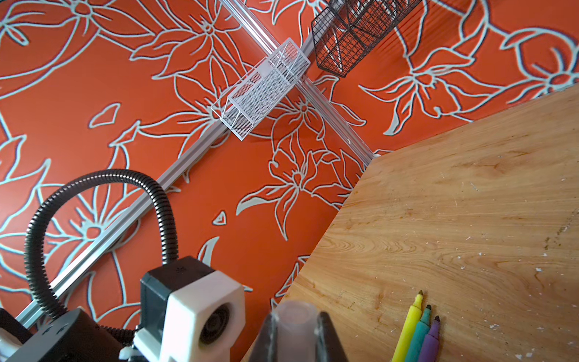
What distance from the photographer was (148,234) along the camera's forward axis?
2.040 feet

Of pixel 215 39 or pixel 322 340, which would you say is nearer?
pixel 322 340

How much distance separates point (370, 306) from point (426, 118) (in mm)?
480

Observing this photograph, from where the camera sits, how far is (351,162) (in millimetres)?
880

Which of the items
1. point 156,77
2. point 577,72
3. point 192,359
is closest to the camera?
point 192,359

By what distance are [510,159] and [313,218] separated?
514 mm

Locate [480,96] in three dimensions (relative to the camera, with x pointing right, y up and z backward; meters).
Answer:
(0.415, 0.171, -0.523)

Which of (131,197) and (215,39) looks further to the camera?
(215,39)

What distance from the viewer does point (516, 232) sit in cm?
29.9

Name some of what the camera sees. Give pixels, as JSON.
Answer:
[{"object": "clear cap", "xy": [295, 352]}]

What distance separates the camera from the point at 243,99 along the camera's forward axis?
605 millimetres

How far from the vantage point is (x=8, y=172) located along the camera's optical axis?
1.805 ft

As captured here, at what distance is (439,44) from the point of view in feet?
1.673

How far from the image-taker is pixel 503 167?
384 mm

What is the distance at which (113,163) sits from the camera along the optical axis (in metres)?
0.622

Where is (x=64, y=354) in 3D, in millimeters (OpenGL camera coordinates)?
(-136, -99, -152)

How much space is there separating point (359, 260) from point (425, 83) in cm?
42.1

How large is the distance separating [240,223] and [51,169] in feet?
1.445
